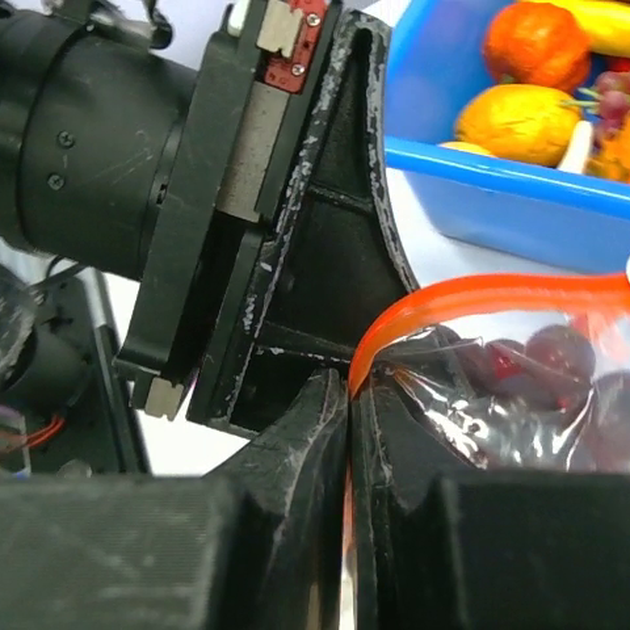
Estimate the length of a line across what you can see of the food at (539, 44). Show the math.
Physical size ≈ 7.3 cm
Endpoints: (486, 37), (589, 52)
Size in pixels = √((589 - 486)² + (52 - 37)²) = 104 px
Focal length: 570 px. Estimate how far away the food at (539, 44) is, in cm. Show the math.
Depth = focal length × physical size / size in pixels = 570 × 7.3 / 104 = 40.0 cm
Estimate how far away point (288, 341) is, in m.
0.140
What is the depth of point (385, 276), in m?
0.142
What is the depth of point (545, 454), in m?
0.139
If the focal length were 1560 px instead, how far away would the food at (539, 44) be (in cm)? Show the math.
Depth = focal length × physical size / size in pixels = 1560 × 7.3 / 104 = 109.5 cm
